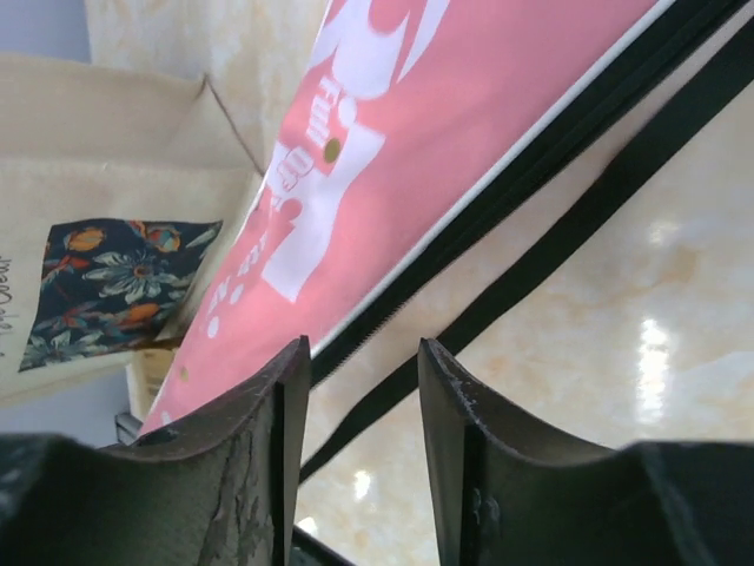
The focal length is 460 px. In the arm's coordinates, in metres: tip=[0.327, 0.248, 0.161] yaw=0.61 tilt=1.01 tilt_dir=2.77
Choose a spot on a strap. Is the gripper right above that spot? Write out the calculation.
Strap: at (726, 76)
Going straight down, the gripper lands at: (539, 305)
Gap right in the image ≈ 0.079 m
Gap up in the image ≈ 0.105 m
Image right, in the arm's axes = (cos(yaw), sin(yaw)) = (cos(0.61), sin(0.61)) = (0.820, 0.573)
Image up, in the arm's axes = (-sin(yaw), cos(yaw)) = (-0.573, 0.820)
Move = gap right · image right + gap up · image up = 0.079 · (0.820, 0.573) + 0.105 · (-0.573, 0.820) = (0.005, 0.131) m
Target = tip + move = (0.327, 0.248) + (0.005, 0.131) = (0.332, 0.379) m
Distance to move = √(0.005² + 0.131²) = 0.131 m
Lined up (within 0.02 m)? 0.131 ≥ 0.02, so no
